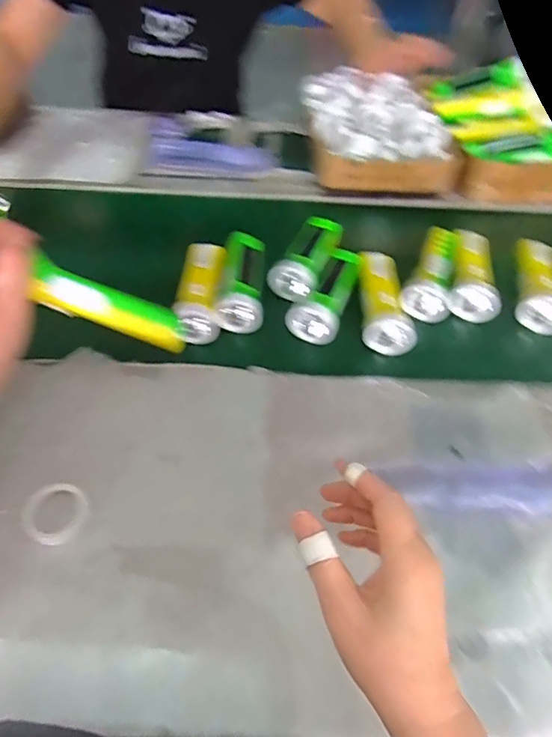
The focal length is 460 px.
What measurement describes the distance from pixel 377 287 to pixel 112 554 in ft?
1.396

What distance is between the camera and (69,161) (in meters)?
0.774

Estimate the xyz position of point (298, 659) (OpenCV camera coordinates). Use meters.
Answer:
(0.017, 0.225, 0.357)

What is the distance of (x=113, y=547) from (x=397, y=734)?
0.890 feet

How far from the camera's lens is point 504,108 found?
71.0cm

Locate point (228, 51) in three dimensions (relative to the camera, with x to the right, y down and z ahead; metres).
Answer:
(-0.079, -0.527, 0.767)

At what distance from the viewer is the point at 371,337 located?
55.1cm

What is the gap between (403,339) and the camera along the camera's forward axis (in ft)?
1.779

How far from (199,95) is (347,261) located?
457 mm

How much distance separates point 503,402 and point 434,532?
0.171 metres

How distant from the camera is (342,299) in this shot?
0.591m

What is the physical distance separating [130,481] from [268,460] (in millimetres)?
137

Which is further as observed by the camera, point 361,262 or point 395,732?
point 361,262

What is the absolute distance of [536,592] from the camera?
0.398m

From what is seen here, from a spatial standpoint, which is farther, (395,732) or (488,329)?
(488,329)

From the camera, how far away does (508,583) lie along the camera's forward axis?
15.92 inches

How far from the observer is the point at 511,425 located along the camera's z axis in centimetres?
48.4

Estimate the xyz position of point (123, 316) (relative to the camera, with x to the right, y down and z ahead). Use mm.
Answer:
(-141, -48, 424)

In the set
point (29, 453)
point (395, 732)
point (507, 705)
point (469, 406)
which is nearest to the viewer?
point (395, 732)

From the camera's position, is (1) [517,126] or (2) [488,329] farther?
(1) [517,126]

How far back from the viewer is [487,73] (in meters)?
0.779

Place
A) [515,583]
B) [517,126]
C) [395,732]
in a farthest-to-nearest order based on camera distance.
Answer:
[517,126] → [515,583] → [395,732]

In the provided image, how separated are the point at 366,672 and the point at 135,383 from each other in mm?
371
